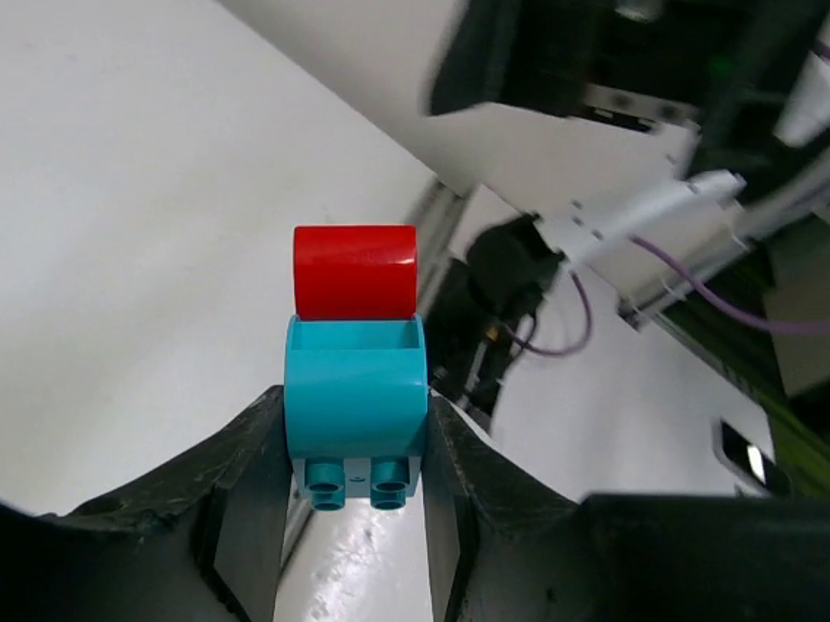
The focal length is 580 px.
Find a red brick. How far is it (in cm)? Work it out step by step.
Location: (354, 267)
Opposite edges: (293, 272), (416, 272)
Span in pixels = 416 - 293 = 123 px
Actual span ≈ 3.1 cm
Depth = focal length · actual span / span in pixels = 580 · 3.1 / 123 = 14.6 cm
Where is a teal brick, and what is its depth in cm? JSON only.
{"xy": [357, 394], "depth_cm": 13.0}
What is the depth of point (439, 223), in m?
0.77
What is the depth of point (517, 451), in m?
0.60
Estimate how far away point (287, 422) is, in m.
0.13
